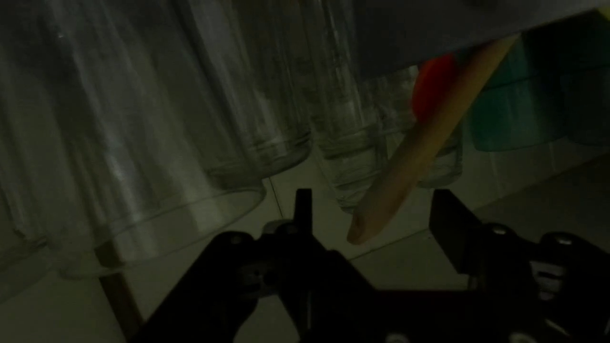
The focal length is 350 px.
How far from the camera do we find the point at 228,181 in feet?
0.586

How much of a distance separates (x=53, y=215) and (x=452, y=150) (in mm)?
303

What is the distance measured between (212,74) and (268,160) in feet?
0.176

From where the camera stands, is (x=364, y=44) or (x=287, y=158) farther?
(x=287, y=158)

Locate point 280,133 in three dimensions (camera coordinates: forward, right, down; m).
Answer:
(0.202, -0.015, -0.023)

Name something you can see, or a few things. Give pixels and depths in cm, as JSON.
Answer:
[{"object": "wooden spoon", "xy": [428, 140], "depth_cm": 17.4}]

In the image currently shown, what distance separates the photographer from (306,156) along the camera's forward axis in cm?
21.3

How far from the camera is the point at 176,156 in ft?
0.534

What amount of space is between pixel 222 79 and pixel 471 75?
12.6 centimetres

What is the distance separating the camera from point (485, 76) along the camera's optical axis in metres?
0.176

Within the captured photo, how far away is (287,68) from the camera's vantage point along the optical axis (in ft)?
0.733

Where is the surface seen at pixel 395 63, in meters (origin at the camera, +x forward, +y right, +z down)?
(0.113, 0.028, -0.035)

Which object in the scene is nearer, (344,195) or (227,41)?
(227,41)

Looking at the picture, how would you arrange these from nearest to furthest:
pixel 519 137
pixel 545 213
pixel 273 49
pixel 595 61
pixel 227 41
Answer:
pixel 227 41 < pixel 273 49 < pixel 595 61 < pixel 519 137 < pixel 545 213

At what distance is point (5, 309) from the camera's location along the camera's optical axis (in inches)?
8.15

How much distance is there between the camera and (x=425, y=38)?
0.338 ft

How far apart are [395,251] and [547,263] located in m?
0.260

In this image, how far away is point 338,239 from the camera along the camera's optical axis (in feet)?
1.212
